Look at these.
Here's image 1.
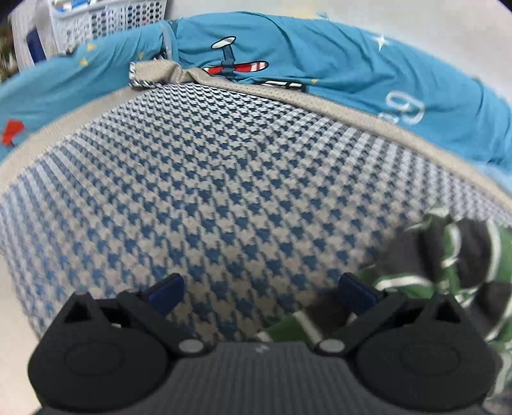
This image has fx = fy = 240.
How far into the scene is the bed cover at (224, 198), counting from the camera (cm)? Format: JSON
{"result_cm": 24.0}
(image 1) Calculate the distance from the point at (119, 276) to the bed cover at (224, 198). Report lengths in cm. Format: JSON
{"result_cm": 12.8}
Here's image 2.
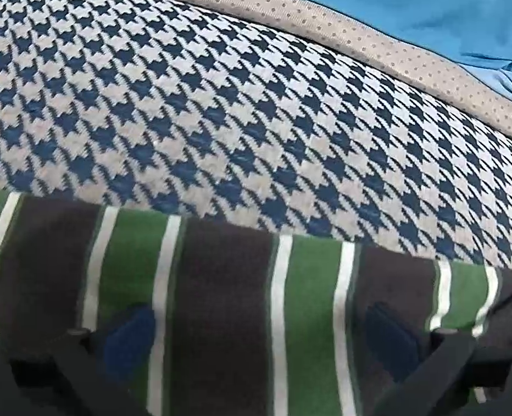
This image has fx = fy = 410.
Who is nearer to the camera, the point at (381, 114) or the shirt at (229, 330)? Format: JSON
{"result": "shirt at (229, 330)"}
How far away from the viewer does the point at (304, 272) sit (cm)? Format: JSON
{"result_cm": 17.5}
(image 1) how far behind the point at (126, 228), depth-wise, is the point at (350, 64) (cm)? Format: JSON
{"result_cm": 12.5}
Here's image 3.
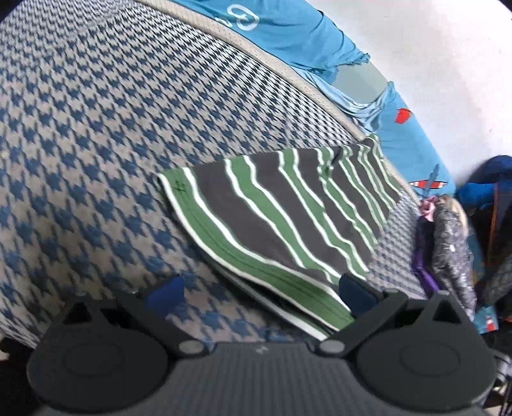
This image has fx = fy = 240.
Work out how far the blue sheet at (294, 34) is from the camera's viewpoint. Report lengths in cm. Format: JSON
{"result_cm": 38.8}
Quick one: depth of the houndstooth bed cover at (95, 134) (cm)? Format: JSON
{"result_cm": 15.6}
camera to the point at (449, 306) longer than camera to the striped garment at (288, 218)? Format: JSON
{"result": false}
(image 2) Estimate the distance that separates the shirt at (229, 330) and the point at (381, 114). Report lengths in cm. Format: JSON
{"result_cm": 18.0}
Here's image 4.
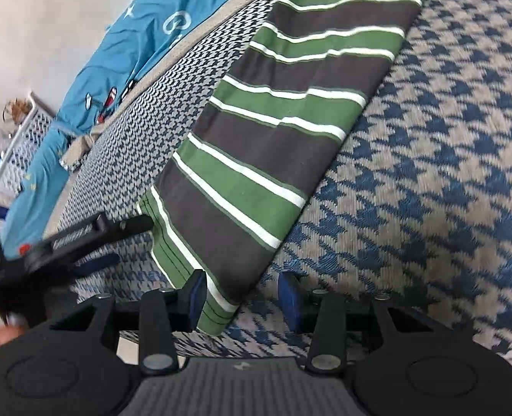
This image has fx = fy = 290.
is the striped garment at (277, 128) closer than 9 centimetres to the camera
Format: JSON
{"result": false}
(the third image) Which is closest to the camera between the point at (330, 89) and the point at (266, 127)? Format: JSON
{"result": "point at (266, 127)"}
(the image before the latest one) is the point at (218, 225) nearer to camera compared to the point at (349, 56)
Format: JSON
{"result": true}
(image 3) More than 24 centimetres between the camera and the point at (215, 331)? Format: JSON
{"result": false}
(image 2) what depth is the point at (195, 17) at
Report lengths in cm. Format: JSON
{"result_cm": 28.3}
